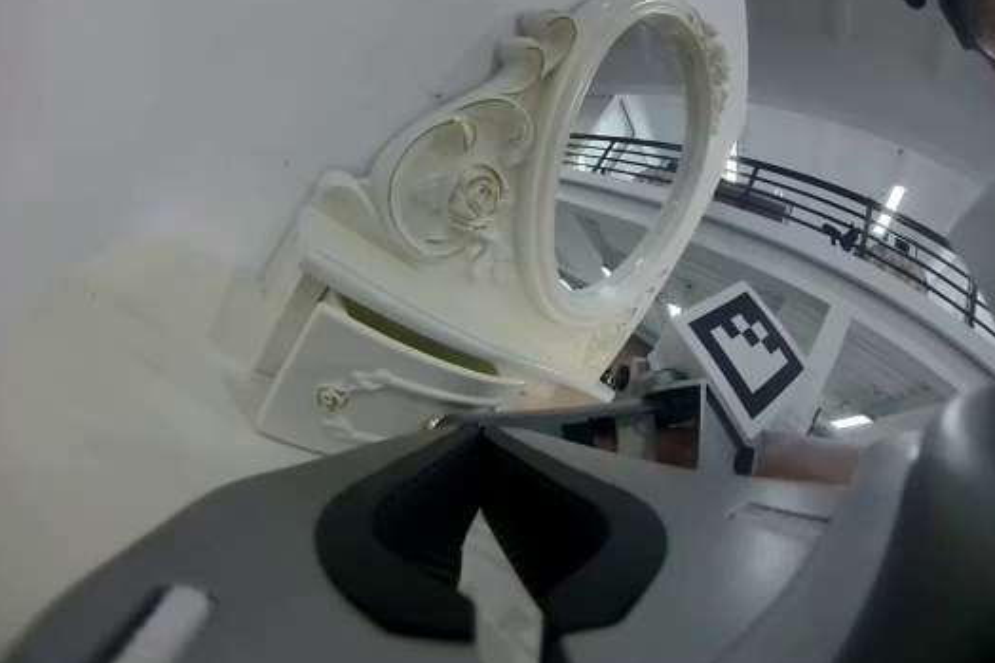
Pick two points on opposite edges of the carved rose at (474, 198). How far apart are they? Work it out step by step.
True size ≈ 7.1 cm
Endpoints: (458, 227), (492, 167)
Apparent size = √((492 - 458)² + (227 - 167)²) = 69 px
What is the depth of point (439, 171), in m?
0.260
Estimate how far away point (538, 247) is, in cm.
36.0
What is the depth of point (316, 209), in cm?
22.1
